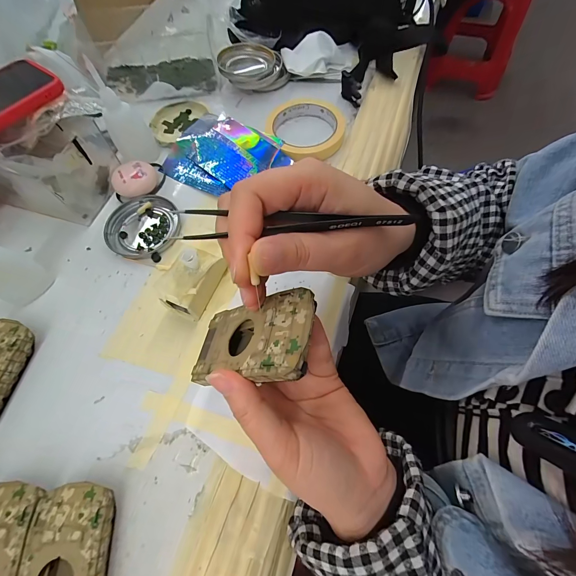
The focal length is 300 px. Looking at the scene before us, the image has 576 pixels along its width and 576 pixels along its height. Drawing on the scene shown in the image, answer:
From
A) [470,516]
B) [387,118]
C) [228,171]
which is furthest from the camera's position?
[387,118]

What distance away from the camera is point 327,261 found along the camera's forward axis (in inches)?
6.24

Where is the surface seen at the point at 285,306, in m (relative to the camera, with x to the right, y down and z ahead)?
(-0.002, 0.010, 0.166)

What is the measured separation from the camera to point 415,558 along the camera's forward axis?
15.7 cm

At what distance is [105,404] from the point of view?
0.26 m

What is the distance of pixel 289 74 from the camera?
0.42 meters

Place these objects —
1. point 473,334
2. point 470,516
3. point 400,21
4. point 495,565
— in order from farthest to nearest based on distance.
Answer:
point 400,21, point 473,334, point 470,516, point 495,565

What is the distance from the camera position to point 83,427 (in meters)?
0.25

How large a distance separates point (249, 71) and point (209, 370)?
16.73 inches

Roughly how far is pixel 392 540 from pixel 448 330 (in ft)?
0.59

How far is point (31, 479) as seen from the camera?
0.753 feet

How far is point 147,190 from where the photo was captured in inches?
13.43

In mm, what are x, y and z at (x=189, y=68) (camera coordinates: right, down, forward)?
(-148, -331, 450)

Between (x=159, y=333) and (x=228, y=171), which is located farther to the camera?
(x=228, y=171)

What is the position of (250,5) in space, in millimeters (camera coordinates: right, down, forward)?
(-64, -485, 512)

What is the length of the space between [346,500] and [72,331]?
27.8 centimetres

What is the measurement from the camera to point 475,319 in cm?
24.2

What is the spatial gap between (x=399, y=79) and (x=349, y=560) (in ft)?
1.68

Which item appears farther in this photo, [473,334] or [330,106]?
[330,106]

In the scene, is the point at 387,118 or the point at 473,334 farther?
the point at 387,118

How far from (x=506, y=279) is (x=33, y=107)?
472 mm

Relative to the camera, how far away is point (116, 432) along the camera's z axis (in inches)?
9.69

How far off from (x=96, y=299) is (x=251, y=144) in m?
0.24
